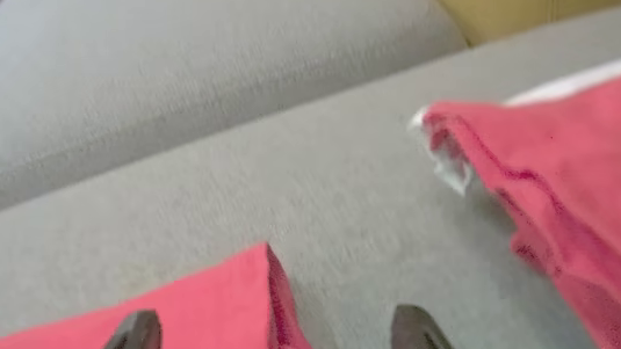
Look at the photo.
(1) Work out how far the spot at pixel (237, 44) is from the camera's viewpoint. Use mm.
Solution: 495 mm
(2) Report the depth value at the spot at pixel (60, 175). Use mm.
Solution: 454 mm
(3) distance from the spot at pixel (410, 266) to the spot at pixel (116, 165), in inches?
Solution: 13.3 in
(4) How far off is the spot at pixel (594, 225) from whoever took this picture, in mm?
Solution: 120 mm
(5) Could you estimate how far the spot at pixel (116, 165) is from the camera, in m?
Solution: 0.460 m
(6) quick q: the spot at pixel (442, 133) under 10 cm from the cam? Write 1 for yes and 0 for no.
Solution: 0
